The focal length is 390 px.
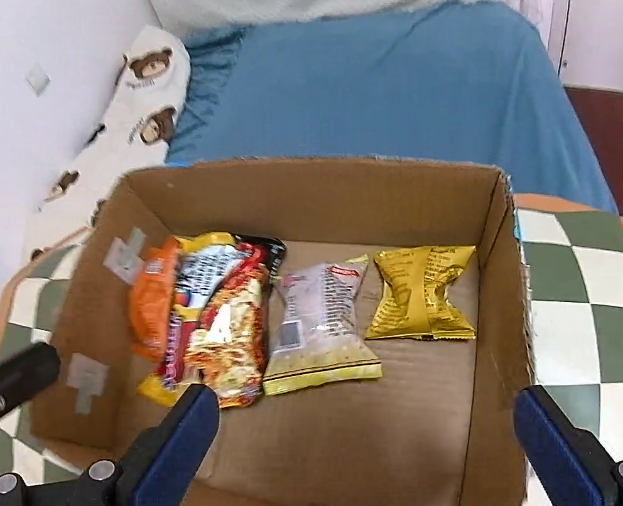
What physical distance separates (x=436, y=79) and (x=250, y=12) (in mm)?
896

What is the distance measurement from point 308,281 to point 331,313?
0.034 metres

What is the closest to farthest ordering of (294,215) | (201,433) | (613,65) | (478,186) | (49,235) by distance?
(201,433) → (478,186) → (294,215) → (49,235) → (613,65)

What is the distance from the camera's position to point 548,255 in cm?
31.6

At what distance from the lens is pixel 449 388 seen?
270mm

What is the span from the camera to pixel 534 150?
0.737 meters

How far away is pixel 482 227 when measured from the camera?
0.289 m

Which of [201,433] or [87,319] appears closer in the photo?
[201,433]

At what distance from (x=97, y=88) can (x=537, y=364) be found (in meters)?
1.516

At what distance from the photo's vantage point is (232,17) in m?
1.402

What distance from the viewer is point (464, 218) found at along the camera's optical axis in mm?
285

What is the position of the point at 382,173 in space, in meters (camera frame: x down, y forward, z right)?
(-0.056, 0.268, 0.049)

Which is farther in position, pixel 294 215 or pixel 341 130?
pixel 341 130

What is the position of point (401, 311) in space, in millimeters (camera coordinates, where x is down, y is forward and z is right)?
(44, 284, 67)

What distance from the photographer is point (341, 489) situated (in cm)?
24.9

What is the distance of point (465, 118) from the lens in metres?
0.851

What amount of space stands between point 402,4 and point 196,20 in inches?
33.92

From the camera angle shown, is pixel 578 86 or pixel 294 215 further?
pixel 578 86

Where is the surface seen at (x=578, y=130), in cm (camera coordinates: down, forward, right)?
(-32.1, 75.9, 64.4)

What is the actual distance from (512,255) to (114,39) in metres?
1.602

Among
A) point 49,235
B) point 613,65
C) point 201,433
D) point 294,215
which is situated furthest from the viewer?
point 613,65

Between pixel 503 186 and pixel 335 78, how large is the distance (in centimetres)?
97.7

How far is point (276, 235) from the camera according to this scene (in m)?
0.366
